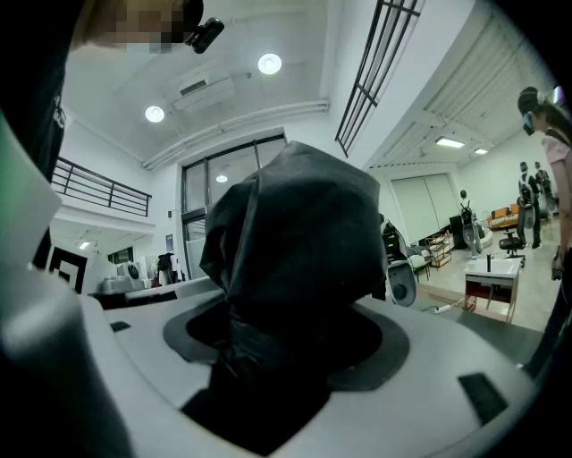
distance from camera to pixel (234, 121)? 119 in
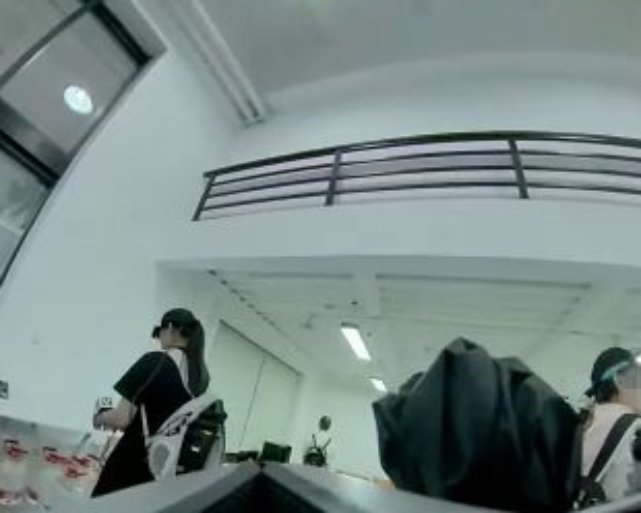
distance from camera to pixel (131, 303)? 101 in
